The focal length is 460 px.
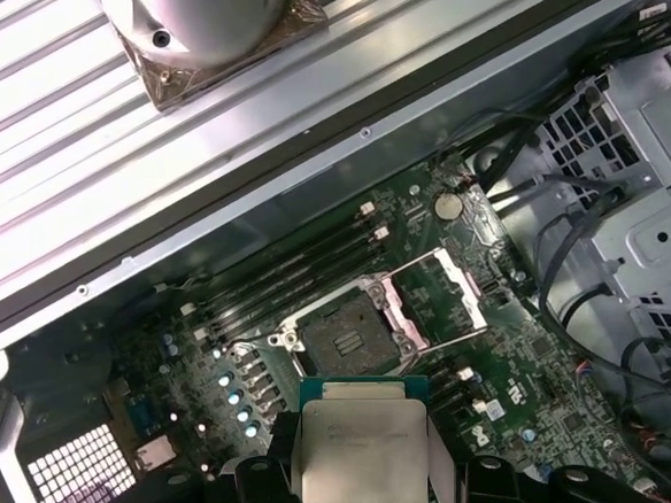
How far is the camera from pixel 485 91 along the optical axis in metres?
0.229

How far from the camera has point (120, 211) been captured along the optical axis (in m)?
0.367

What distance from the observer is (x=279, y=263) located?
338 mm

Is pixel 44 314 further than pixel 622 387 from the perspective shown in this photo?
No

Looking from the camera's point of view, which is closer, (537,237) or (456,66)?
(456,66)

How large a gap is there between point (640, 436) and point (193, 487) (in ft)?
1.117

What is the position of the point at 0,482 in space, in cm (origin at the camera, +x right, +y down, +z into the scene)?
(-15.1, 10.4, 20.2)

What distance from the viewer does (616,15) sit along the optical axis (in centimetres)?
22.1

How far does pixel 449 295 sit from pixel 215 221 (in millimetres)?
200

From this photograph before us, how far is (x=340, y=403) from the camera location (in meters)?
0.155

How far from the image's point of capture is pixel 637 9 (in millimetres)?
241

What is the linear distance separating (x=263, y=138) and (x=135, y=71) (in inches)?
4.72

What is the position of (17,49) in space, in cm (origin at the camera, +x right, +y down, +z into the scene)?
(-26.7, -16.9, 38.2)

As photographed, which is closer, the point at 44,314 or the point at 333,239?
the point at 44,314

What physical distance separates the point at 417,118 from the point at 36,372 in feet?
0.723

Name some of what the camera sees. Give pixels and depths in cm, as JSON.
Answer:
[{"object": "cpu cover", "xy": [465, 296], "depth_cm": 29.3}]

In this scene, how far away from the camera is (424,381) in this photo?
169 mm

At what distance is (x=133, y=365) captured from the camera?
33.6cm
